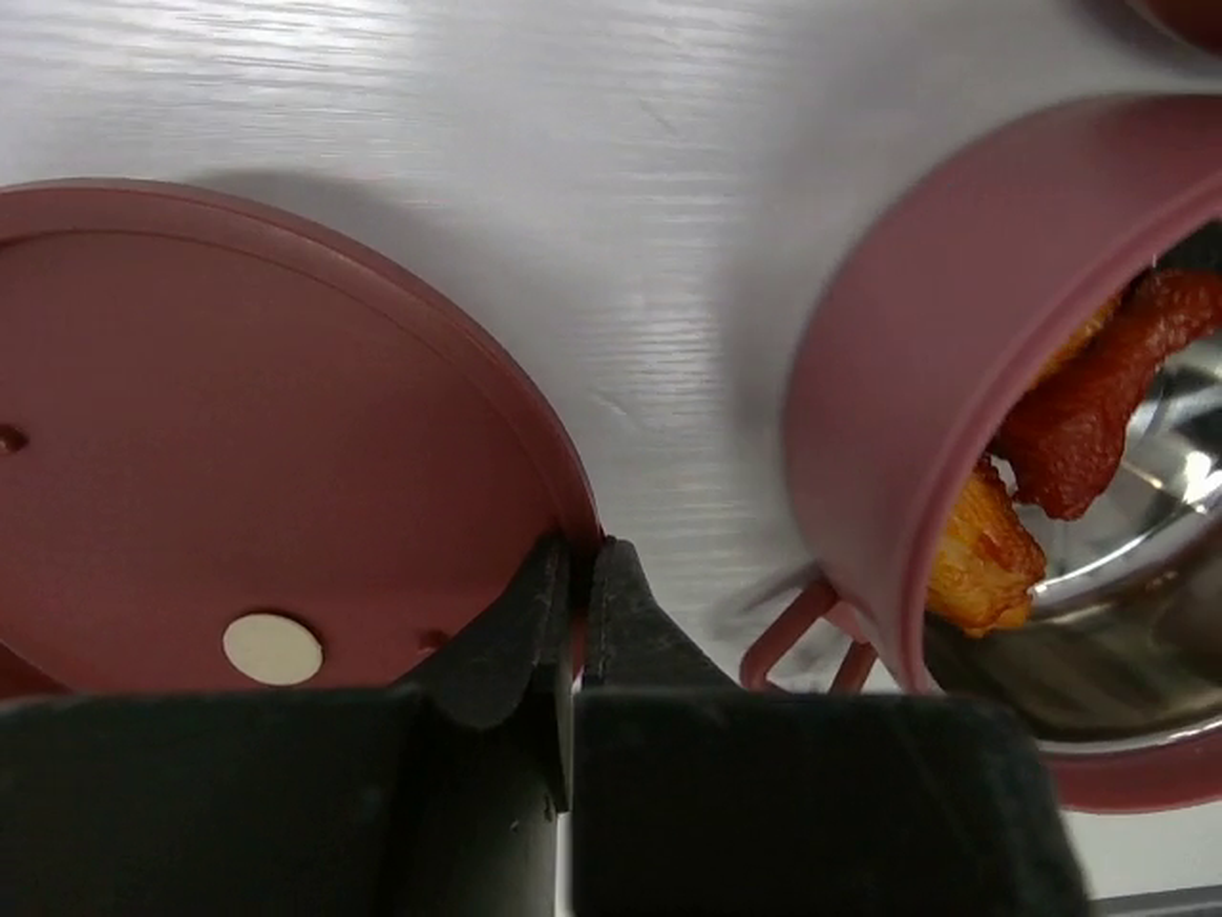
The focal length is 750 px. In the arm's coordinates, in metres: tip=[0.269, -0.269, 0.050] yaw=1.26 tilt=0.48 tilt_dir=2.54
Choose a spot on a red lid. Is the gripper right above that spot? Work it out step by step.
Red lid: pixel (252, 421)
Going straight down, the gripper lands at: (586, 550)
Error right in the image ≈ -0.058 m
Error up in the image ≈ 0.031 m
Image right, in the arm's axes = (cos(yaw), sin(yaw)) = (cos(1.26), sin(1.26)) = (0.306, 0.952)
Image up, in the arm's axes = (-sin(yaw), cos(yaw)) = (-0.952, 0.306)
Move = error right × image right + error up × image up = -0.058 × (0.306, 0.952) + 0.031 × (-0.952, 0.306) = (-0.047, -0.046) m
New position = tip + move = (0.269, -0.269) + (-0.047, -0.046) = (0.222, -0.315) m
Length of the move = √((-0.047)² + (-0.046)²) = 0.066 m
Lined up (within 0.02 m)? 0.066 ≥ 0.02, so no
